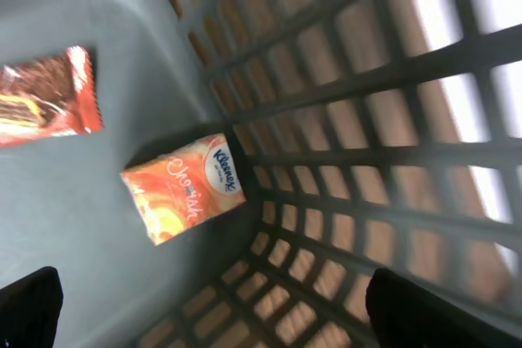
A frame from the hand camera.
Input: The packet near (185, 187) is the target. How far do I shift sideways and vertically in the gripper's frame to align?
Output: left 0.8 inches and down 1.1 inches
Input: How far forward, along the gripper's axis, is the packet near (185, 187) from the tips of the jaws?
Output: around 4.5 inches
